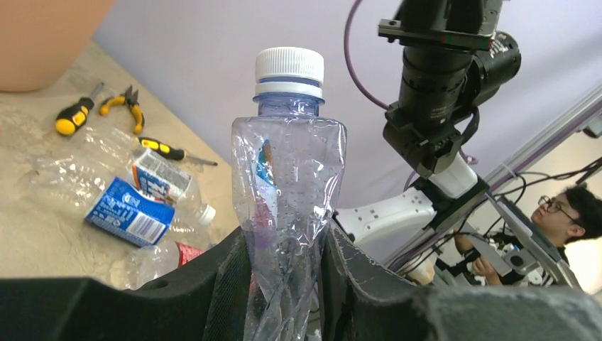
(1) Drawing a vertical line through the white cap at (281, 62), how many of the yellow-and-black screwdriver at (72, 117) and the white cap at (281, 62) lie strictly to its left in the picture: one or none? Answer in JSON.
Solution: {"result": "one"}
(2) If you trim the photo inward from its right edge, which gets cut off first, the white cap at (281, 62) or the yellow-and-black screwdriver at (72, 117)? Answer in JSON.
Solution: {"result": "the white cap"}
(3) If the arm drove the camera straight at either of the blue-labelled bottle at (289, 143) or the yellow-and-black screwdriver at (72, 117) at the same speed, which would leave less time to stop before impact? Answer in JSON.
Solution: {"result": "the blue-labelled bottle"}
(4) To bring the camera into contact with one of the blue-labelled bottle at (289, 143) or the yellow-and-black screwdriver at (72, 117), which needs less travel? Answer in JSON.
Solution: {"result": "the blue-labelled bottle"}
